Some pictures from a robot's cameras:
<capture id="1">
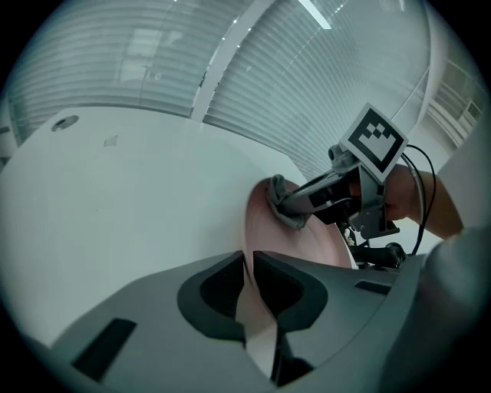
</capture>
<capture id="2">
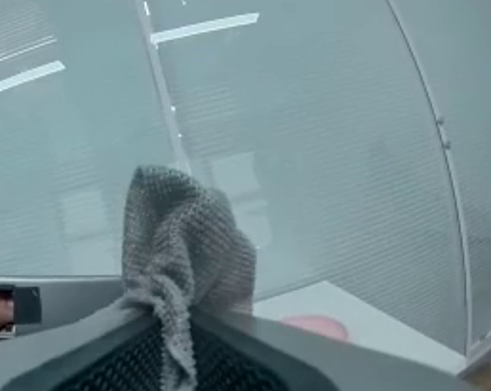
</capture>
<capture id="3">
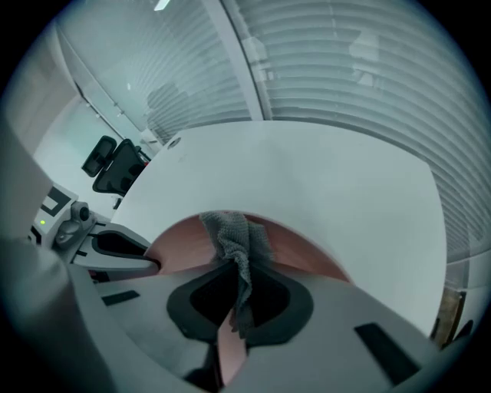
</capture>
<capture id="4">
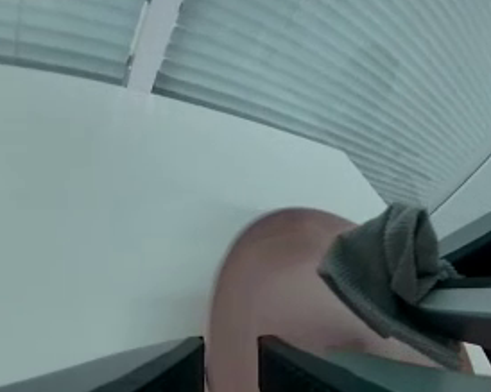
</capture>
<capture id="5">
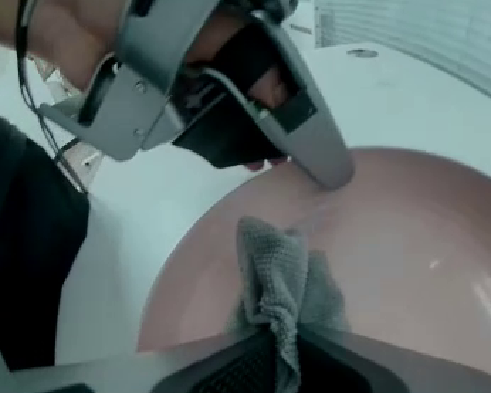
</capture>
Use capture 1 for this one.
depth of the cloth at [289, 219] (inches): 7.0
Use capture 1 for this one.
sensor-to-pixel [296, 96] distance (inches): 11.4
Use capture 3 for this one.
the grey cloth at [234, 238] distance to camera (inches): 4.1
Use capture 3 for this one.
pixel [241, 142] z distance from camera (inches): 8.6
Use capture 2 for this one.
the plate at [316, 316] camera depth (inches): 28.3
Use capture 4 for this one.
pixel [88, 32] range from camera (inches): 10.5
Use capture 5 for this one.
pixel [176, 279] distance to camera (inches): 5.0
